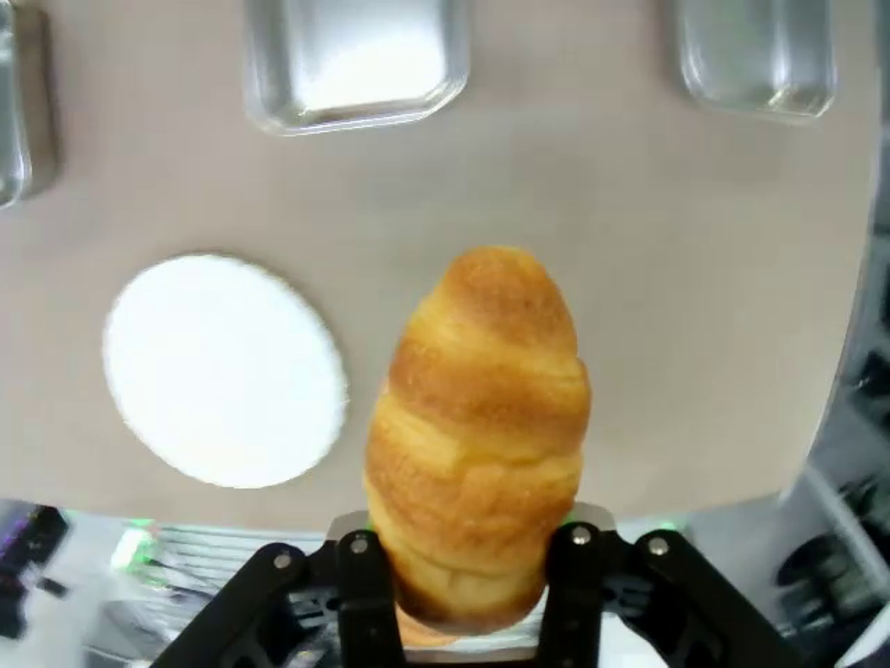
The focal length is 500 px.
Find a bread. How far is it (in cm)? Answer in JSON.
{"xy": [480, 432], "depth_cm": 9.3}
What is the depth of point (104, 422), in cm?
43.2
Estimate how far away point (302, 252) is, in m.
0.358
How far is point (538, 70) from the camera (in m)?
0.299
